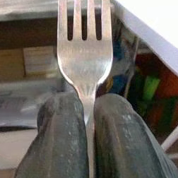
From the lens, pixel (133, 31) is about 62.4 cm away.
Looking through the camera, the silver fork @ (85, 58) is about 11.7 cm away.
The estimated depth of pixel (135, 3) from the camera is 68.3 cm.
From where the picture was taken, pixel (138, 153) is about 6.5 cm away.
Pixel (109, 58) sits 11.7 cm from the camera.
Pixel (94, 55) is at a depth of 11.8 cm.
